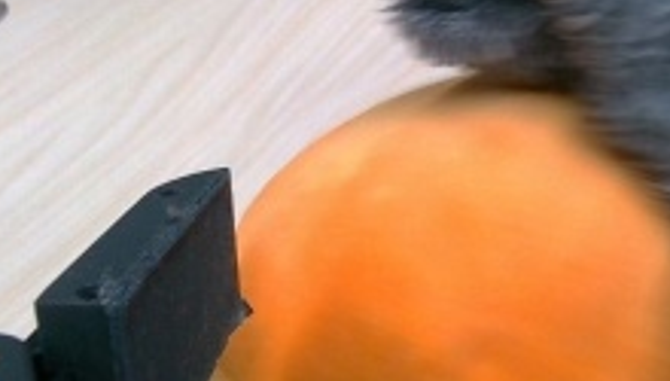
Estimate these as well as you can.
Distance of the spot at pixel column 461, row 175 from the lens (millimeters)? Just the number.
122
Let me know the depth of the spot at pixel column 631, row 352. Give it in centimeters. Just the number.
8.8
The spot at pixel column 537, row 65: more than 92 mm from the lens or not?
Yes
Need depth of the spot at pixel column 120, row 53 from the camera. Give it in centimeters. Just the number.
35.6
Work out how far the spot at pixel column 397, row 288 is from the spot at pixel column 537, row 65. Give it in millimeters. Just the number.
51
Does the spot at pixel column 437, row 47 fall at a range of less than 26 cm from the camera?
Yes
